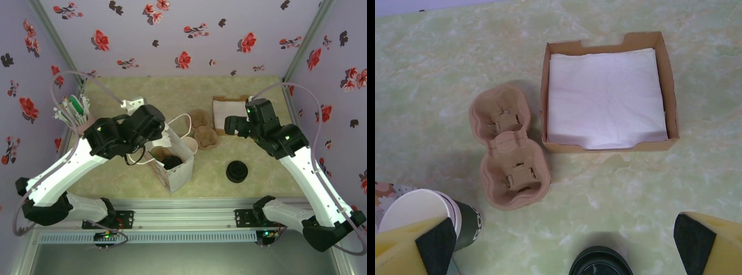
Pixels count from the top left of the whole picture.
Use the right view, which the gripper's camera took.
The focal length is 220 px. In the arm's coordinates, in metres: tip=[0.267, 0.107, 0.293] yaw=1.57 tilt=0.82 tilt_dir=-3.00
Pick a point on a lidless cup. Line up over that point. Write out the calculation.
Lidless cup: pixel (418, 215)
Going straight down, the gripper lands at: (590, 226)
Gap right in the image: about -0.214 m
Gap up in the image: about 0.016 m
Image right, in the arm's axes = (cos(yaw), sin(yaw)) = (cos(1.57), sin(1.57)) = (0.001, 1.000)
Image up, in the arm's axes = (-sin(yaw), cos(yaw)) = (-1.000, 0.001)
Move = gap right * image right + gap up * image up = -0.214 * (0.001, 1.000) + 0.016 * (-1.000, 0.001) = (-0.016, -0.214) m
Goal = tip + move = (0.267, 0.107) + (-0.016, -0.214) = (0.251, -0.107) m
Length of the move = sqrt((-0.016)^2 + (-0.214)^2) = 0.215 m
Lined up to begin with (within 0.02 m)? 0.215 >= 0.02, so no
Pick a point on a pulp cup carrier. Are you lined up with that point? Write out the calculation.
Pulp cup carrier: pixel (510, 149)
Going straight down, the gripper lands at: (590, 226)
Gap right in the image: about -0.119 m
Gap up in the image: about 0.118 m
Image right, in the arm's axes = (cos(yaw), sin(yaw)) = (cos(1.57), sin(1.57)) = (0.001, 1.000)
Image up, in the arm's axes = (-sin(yaw), cos(yaw)) = (-1.000, 0.001)
Move = gap right * image right + gap up * image up = -0.119 * (0.001, 1.000) + 0.118 * (-1.000, 0.001) = (-0.118, -0.119) m
Goal = tip + move = (0.267, 0.107) + (-0.118, -0.119) = (0.149, -0.012) m
Length of the move = sqrt((-0.118)^2 + (-0.119)^2) = 0.168 m
Lined up (within 0.02 m)? 0.168 >= 0.02, so no
